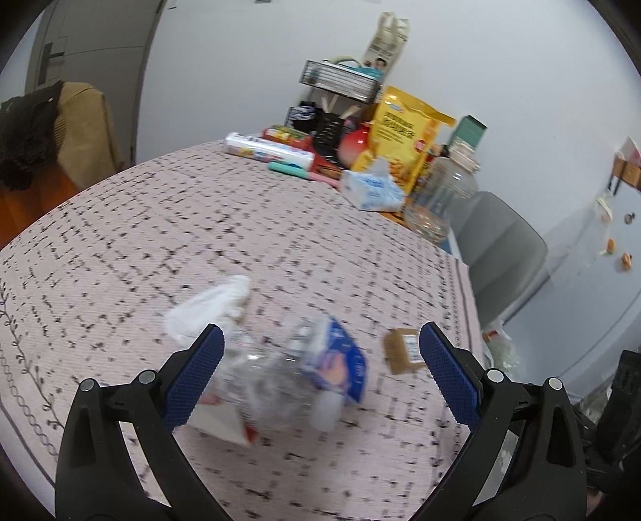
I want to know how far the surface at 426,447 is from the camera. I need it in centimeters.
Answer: The surface at 426,447 sits about 17.5 cm away.
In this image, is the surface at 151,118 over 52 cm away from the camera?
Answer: Yes.
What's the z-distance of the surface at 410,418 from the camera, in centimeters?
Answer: Around 19.8 cm.
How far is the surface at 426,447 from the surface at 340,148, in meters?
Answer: approx 0.716 m
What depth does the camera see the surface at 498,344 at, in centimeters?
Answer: It's about 83.3 cm away.
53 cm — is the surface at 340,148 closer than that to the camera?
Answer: No.
